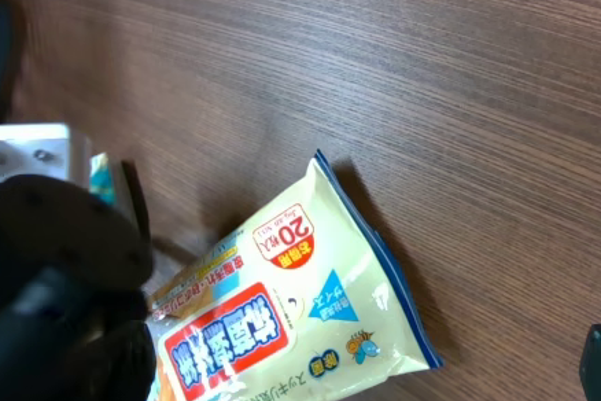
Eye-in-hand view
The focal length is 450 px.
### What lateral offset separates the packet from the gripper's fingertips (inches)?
left 2.0 inches

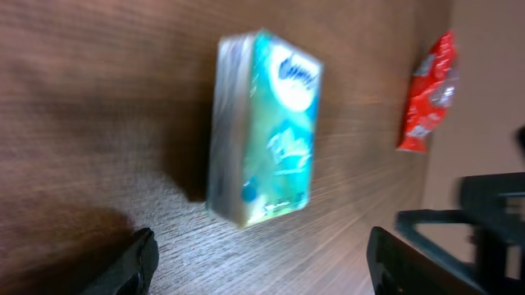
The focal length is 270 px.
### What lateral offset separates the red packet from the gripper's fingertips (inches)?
right 8.9 inches

